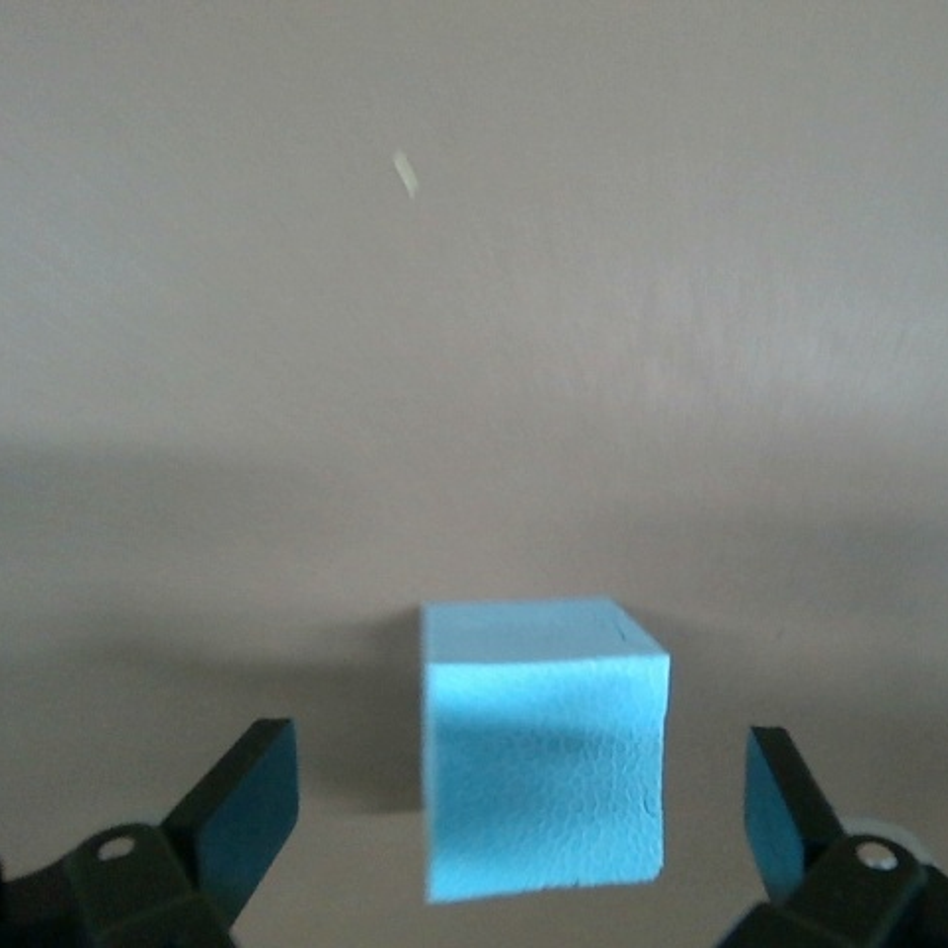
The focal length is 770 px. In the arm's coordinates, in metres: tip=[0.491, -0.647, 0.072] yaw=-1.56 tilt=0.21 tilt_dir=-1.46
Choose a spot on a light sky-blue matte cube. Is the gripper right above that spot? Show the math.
Light sky-blue matte cube: at (546, 745)
Where the gripper would land: (519, 760)
Gap right in the picture ≈ 0.006 m
Gap up in the picture ≈ 0.003 m
Picture right, in the arm's axes = (cos(yaw), sin(yaw)) = (cos(-1.56), sin(-1.56)) = (0.011, -1.000)
Picture up, in the arm's axes = (-sin(yaw), cos(yaw)) = (1.000, 0.011)
Move = gap right × picture right + gap up × picture up = 0.006 × (0.011, -1.000) + 0.003 × (1.000, 0.011) = (0.003, -0.006) m
Target = tip + move = (0.491, -0.647) + (0.003, -0.006) = (0.494, -0.653) m
Distance to move = √(0.003² + (-0.006)²) = 0.007 m
Lined up (within 0.02 m)? 0.007 < 0.02, so yes
